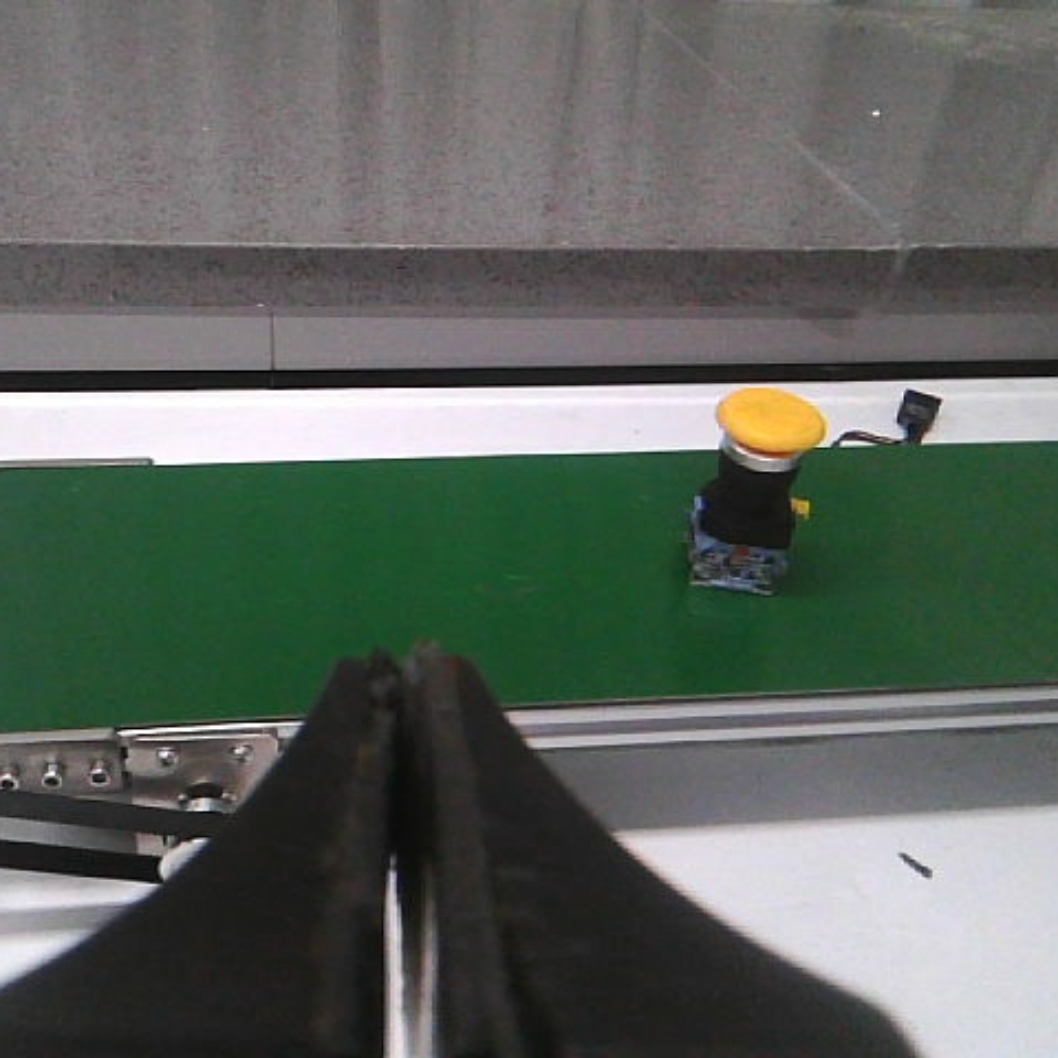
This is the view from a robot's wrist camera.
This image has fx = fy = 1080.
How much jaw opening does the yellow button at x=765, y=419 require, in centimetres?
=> Roughly 3.6 cm
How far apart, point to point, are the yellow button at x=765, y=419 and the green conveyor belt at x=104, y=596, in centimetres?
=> Roughly 25.3 cm
